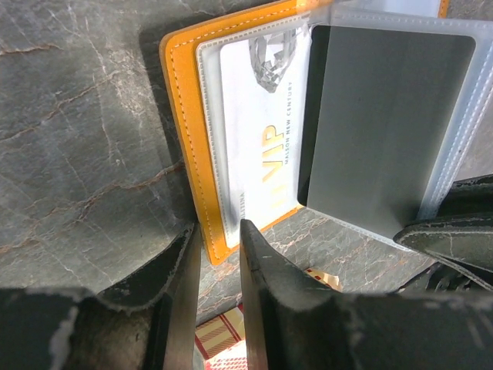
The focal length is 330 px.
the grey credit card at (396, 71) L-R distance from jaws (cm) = 6 to the right
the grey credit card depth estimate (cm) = 12
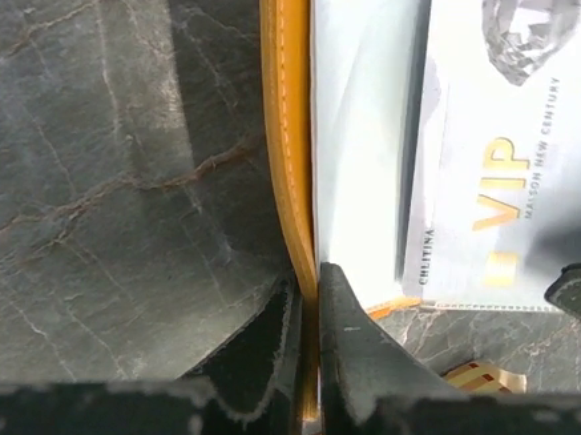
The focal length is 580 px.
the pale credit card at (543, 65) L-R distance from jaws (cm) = 5 to the right
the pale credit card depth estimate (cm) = 13
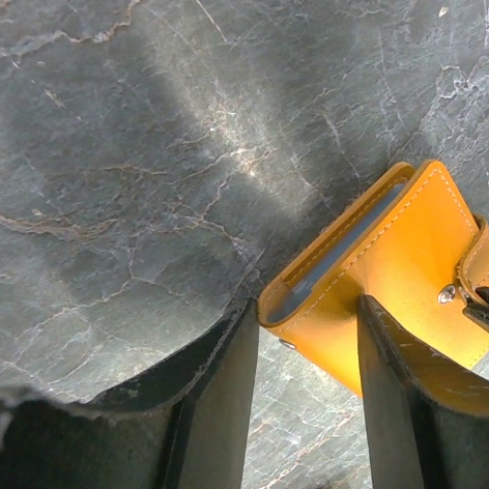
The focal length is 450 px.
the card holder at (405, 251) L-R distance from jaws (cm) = 3 to the right
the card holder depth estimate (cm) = 15
